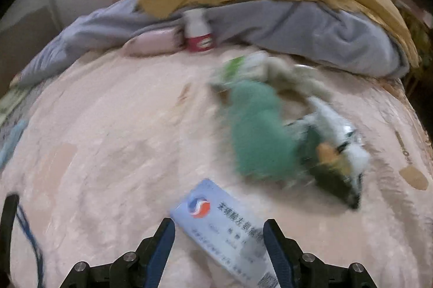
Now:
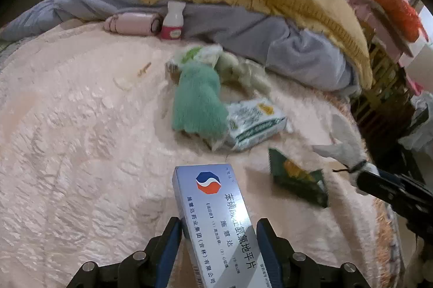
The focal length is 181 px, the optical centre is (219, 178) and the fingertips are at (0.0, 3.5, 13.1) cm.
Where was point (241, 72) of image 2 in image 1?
[295, 79]
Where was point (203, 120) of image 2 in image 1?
[273, 161]
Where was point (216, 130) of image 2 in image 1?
[289, 170]
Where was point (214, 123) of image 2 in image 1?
[286, 161]
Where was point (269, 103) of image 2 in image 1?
[335, 115]
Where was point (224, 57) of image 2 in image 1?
[272, 65]
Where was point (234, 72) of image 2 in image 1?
[287, 80]
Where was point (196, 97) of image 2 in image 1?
[258, 131]
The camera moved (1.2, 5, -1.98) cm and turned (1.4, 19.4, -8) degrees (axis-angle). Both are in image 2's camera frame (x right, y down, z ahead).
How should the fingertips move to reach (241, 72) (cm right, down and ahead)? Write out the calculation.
In image 1: (295, 79)
Lens distortion: too large to triangulate
Estimated depth ≈ 23.5 cm
Right of the camera ≈ 3.4 cm
Down from the camera ≈ -16.0 cm
Offset = (right, down, depth) - fingertips = (3.4, -16.0, 23.5) - (0.0, 3.5, 13.1) = (3.4, -19.5, 10.4) cm
If I closed now, would that point be between the fingertips? no
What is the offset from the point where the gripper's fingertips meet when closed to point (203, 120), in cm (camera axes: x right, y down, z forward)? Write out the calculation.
In image 1: (273, 161)
Lens distortion: small
Without the rotation = (273, 161) rotated by (-1.4, -19.4, 8) degrees = (212, 169)
Parallax in y = 169 - 120 = 49 px
Pixels from centre = 169 - 178 = -9 px
Depth = (focal length · move down - pixels from centre · move ahead) / parallax = (181 · 5 - (-9) · (-1.98)) / 49 = (905 - 17.82) / 49 = 887.18 / 49 = 18.1 cm
Right of the camera ≈ -1.7 cm
Down from the camera ≈ -6.0 cm
Offset = (right, down, depth) - fingertips = (-1.7, -6.0, 18.1) - (0.0, 3.5, 13.1) = (-1.7, -9.5, 5.0) cm
If I closed now, would that point be between the fingertips? no
